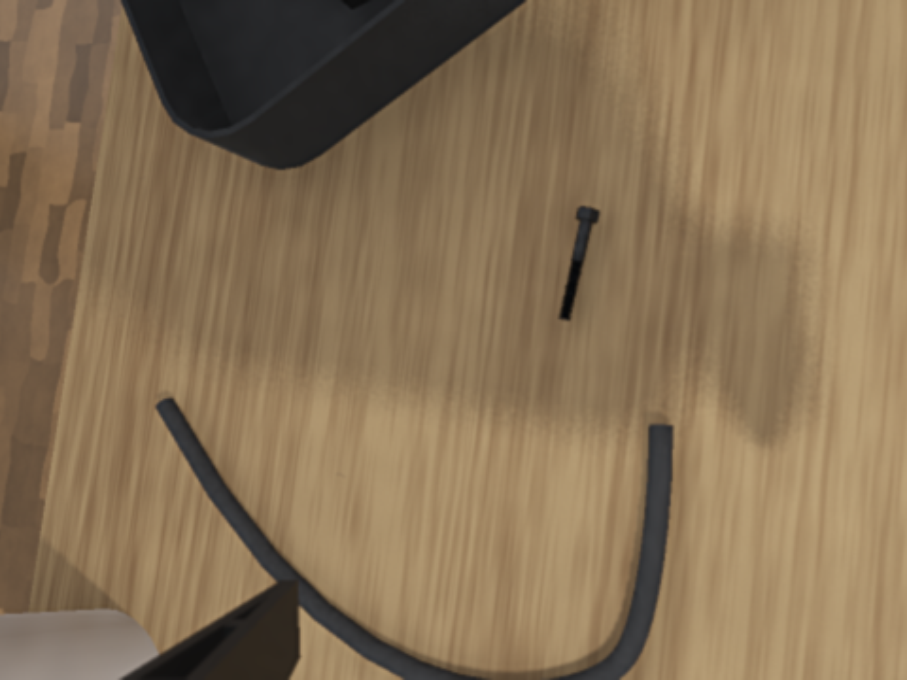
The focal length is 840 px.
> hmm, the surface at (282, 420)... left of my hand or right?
Left
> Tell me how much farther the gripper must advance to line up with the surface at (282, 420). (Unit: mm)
About 137 millimeters
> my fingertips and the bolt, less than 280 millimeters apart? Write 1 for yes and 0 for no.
1
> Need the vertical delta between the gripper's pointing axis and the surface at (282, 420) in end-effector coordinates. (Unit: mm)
5 millimeters up
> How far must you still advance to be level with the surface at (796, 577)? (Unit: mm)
About 70 millimeters
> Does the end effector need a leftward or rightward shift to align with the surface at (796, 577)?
Right
